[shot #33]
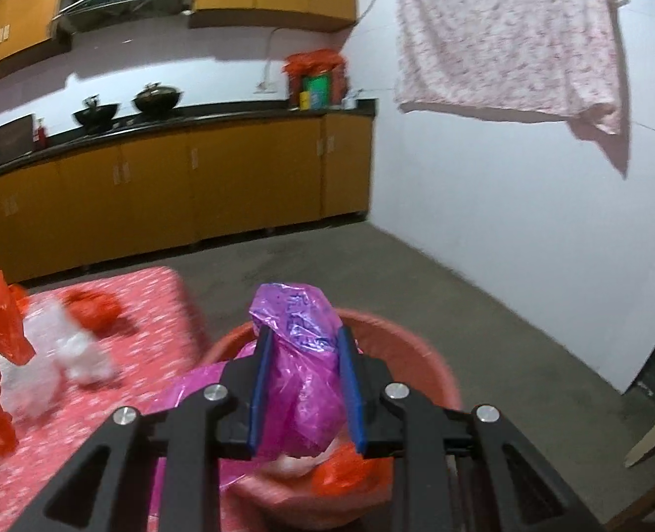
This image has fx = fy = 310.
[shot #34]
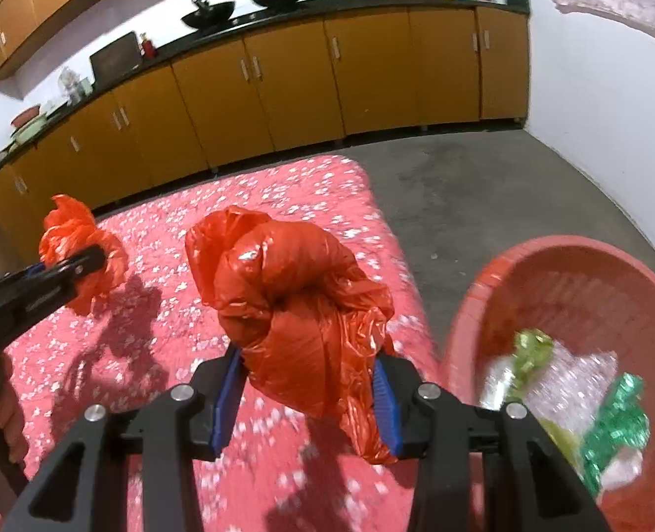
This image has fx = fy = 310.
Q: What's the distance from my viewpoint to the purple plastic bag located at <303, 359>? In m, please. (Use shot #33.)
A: It's roughly 0.10 m from the lens.
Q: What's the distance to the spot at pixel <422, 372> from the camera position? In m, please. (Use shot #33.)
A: 0.34 m, roughly.
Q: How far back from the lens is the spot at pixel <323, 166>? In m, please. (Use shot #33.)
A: I'd estimate 1.80 m.
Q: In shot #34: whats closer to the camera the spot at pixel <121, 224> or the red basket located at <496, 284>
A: The red basket located at <496, 284> is in front.
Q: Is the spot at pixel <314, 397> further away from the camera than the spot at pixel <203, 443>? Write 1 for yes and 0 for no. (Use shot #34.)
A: 1
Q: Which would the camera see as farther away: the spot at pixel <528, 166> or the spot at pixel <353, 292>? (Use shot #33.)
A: the spot at pixel <353, 292>
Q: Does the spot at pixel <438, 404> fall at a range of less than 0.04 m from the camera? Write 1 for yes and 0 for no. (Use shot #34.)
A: 0
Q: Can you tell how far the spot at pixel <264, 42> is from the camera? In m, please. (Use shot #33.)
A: I'd say 1.73 m.
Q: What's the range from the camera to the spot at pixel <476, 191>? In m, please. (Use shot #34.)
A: Its depth is about 1.10 m.
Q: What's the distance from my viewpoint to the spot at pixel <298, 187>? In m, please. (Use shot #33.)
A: Around 1.79 m.
